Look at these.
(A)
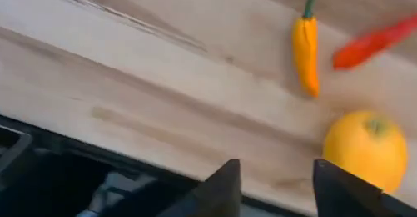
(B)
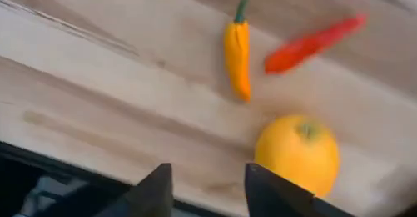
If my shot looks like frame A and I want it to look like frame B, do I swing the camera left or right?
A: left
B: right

B

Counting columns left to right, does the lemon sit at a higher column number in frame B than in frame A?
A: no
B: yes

A

